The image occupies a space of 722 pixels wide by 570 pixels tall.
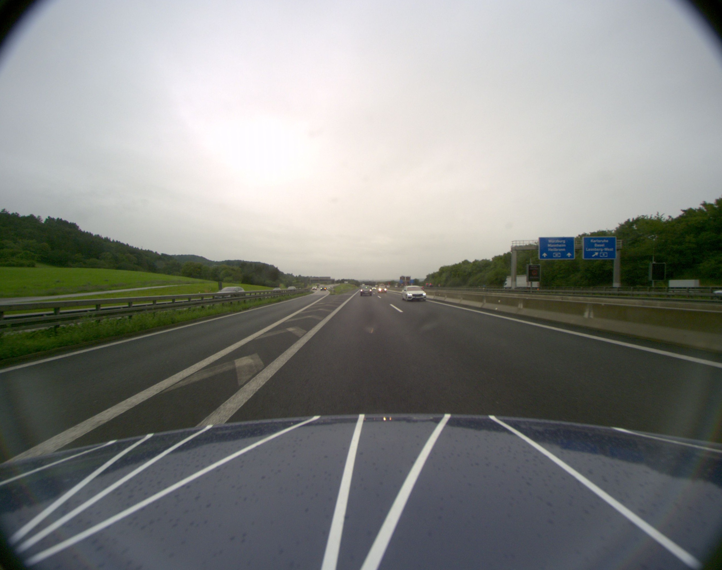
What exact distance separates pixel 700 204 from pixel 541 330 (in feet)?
177

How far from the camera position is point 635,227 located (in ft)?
151

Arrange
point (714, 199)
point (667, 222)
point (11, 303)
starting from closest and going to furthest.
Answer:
point (11, 303), point (714, 199), point (667, 222)

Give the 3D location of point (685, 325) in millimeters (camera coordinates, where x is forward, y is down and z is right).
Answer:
(5587, 821, 7129)

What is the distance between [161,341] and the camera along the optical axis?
852 centimetres

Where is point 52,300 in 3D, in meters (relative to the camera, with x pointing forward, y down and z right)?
(26.83, 1.31, -32.77)

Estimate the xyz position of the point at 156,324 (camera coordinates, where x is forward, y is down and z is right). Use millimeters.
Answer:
(10558, 1512, -8578)

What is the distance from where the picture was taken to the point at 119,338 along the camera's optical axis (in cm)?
873

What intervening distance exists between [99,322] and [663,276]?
5799 cm

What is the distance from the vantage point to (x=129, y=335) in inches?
361

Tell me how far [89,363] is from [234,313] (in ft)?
37.1

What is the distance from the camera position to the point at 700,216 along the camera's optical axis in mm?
35903

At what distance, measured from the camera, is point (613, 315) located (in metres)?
7.27

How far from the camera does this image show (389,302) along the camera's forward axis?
22.7 metres

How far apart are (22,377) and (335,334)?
7.05 m

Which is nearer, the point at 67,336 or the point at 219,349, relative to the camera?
the point at 219,349

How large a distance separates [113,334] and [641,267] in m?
59.6

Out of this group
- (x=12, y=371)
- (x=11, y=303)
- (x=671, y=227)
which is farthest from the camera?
(x=671, y=227)

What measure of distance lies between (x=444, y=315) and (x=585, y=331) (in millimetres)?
5808

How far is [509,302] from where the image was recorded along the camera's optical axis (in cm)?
1245

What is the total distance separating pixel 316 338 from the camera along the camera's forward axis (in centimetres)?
815

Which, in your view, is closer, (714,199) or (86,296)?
(86,296)

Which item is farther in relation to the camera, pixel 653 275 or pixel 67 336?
pixel 653 275
